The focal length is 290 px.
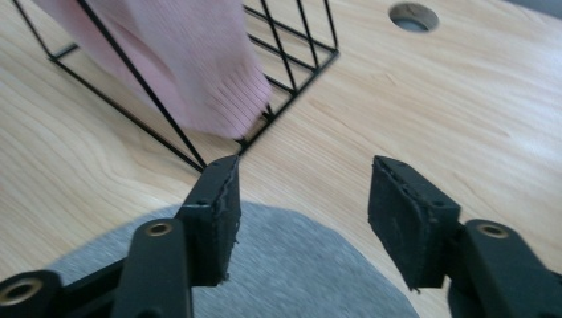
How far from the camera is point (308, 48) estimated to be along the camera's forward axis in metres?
0.258

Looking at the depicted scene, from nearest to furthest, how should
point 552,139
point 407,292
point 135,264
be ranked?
point 135,264
point 407,292
point 552,139

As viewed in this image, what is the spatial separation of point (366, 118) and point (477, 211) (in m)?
0.097

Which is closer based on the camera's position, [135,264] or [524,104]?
[135,264]

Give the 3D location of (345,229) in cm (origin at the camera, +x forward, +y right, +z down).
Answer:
(17.8, 4.0, 4.4)

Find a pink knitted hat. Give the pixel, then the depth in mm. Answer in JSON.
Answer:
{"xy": [192, 60], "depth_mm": 146}

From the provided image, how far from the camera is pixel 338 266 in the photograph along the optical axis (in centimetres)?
16.0

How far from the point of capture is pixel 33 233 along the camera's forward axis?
0.172 metres

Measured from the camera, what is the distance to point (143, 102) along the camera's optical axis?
0.732ft

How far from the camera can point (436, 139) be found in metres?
0.213

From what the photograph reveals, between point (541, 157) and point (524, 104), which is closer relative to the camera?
point (541, 157)

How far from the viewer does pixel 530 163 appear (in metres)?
0.205

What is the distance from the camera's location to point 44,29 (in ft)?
0.866

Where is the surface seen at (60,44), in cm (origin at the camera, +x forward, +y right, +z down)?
(25.5, -19.6, -10.2)

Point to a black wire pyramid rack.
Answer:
(279, 53)

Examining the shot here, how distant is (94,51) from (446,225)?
0.740 ft

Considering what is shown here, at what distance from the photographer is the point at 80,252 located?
157 mm

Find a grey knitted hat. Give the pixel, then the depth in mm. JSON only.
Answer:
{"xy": [298, 264], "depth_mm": 162}

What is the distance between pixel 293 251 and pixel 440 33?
0.253 m

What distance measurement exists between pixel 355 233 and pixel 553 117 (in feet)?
0.638
